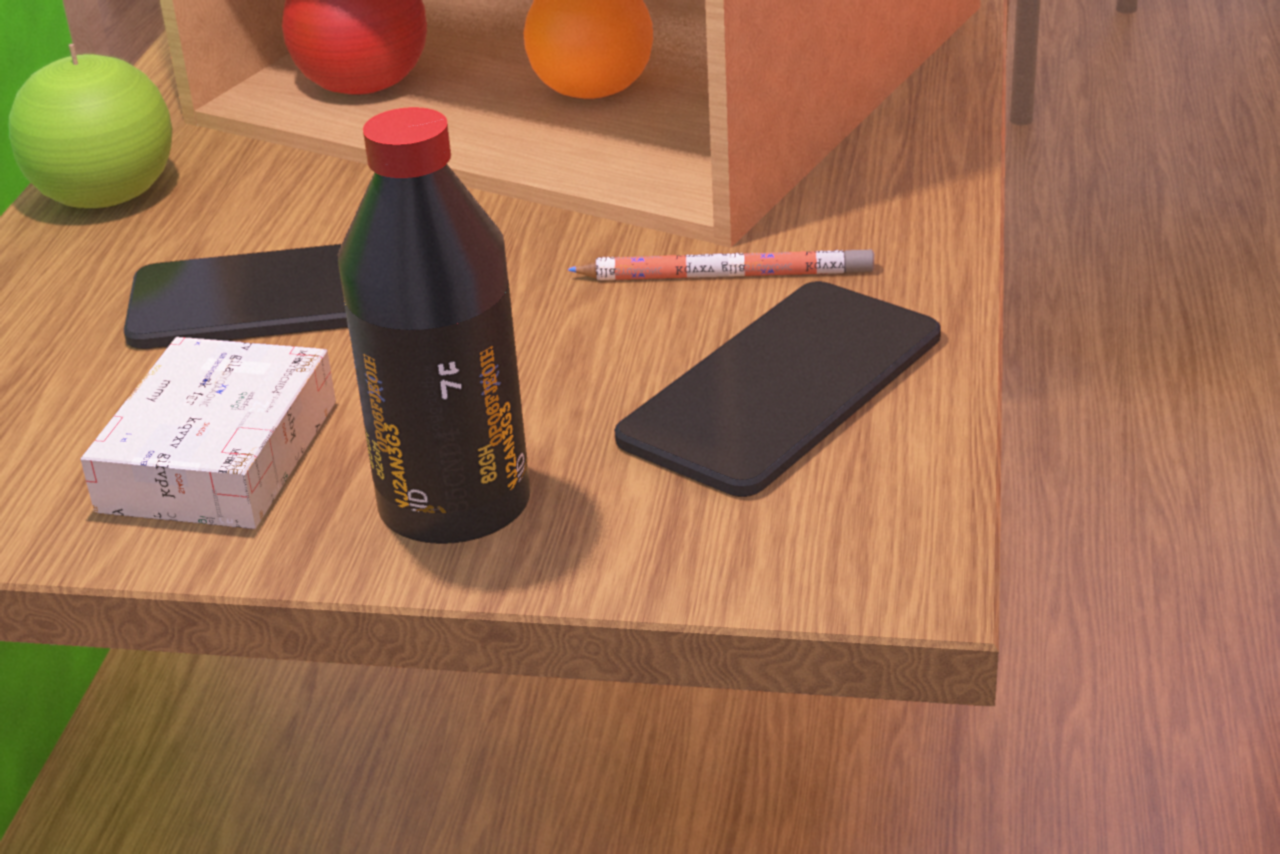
What's the distance from my viewpoint to the surface at (691, 37) (centimetres)? A rough figure will do.
Answer: The surface at (691, 37) appears at a camera distance of 113cm.
Is the bottle seen at (432, 340) more in the foreground than the surface at (805, 50)? True or false?
Answer: True
Based on this photo, what's the distance between the box seen at (210, 433) and the phone seen at (236, 297) (centimetres)? A rough figure will do.
Answer: The straight-line distance between the box seen at (210, 433) and the phone seen at (236, 297) is 14cm.
